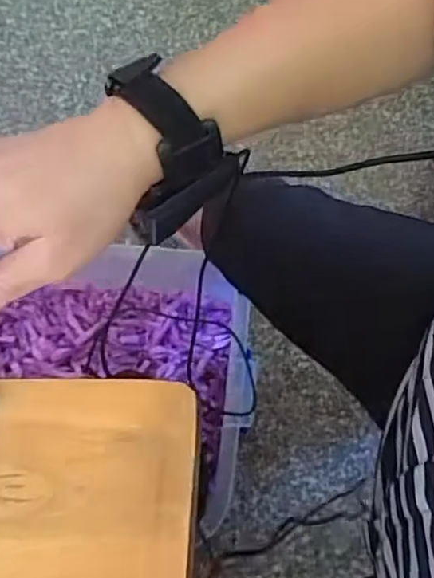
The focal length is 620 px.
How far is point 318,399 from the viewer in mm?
1056

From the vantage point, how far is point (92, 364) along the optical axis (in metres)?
0.939

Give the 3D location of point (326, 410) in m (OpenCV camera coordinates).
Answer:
(0.185, 0.187, 1.048)

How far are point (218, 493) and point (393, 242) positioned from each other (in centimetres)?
46.9

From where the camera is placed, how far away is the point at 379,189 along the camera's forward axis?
1.110 m

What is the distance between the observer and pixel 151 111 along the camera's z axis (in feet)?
1.005

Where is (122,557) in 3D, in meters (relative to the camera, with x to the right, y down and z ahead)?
(-0.041, 0.122, 0.331)

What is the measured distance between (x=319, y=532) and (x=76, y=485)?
75.3 centimetres

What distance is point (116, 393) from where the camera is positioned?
351mm

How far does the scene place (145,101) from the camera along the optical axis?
0.307m

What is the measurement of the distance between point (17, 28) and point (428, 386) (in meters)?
1.263

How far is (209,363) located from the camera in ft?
3.133

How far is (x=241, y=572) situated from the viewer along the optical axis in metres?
1.016

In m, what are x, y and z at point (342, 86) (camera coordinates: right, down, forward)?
(0.070, -0.113, 0.327)

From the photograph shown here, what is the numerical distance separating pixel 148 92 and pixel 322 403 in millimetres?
823

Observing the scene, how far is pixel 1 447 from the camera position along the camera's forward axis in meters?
0.350
